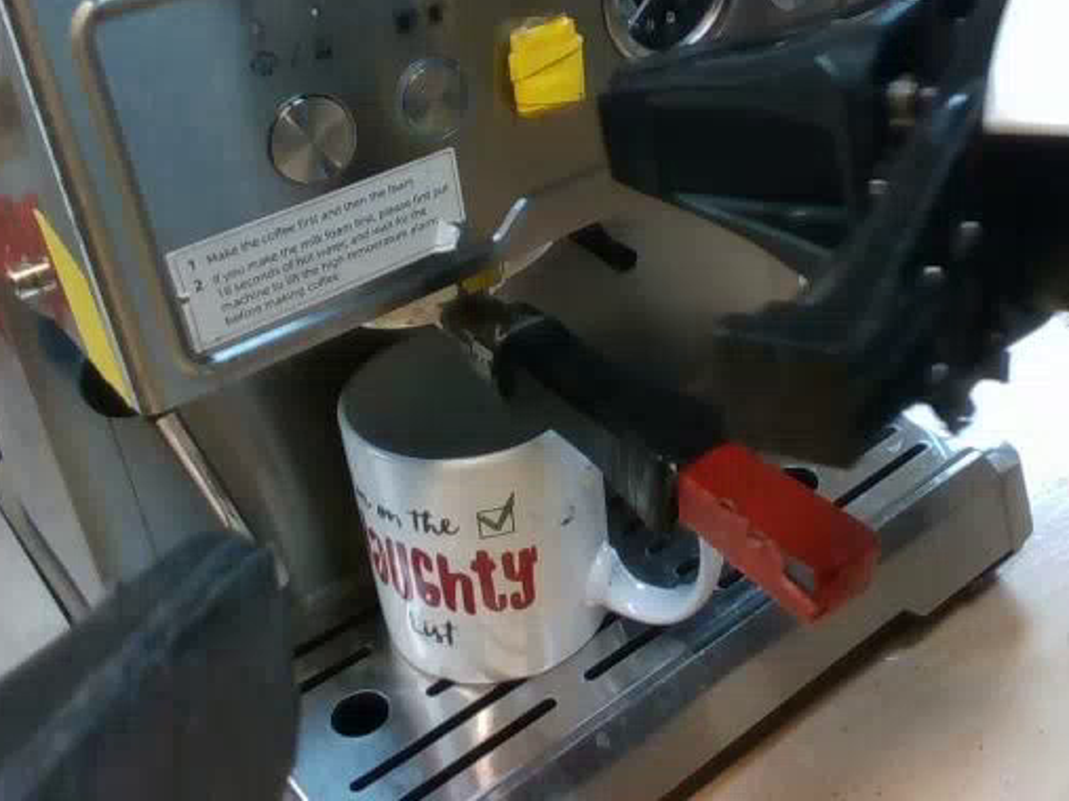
<question>Of the red-ended holder located at (779, 532) and the glossy white mug located at (498, 568), which has the smaller depth? Return JSON.</question>
<answer>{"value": "red-ended holder"}</answer>
<question>Am I right that the red-ended holder located at (779, 532) is wider than 1 centimetre? Return JSON.</question>
<answer>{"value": true}</answer>
<question>How long is the red-ended holder located at (779, 532), measured along its longest visible side? [centimetres] Return JSON.</question>
<answer>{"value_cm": 5}</answer>
<question>What's the as-the-crow-flies distance from the red-ended holder located at (779, 532) to the espresso machine located at (268, 138)? [centimetres] Return JSON.</question>
<answer>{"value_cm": 14}</answer>
